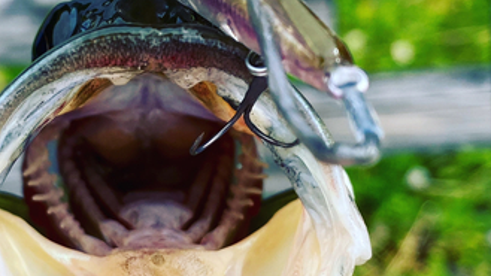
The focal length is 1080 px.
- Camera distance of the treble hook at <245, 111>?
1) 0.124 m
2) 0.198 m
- 1
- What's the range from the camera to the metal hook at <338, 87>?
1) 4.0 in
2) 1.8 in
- 1
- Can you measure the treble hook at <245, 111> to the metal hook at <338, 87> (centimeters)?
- 2.3 cm
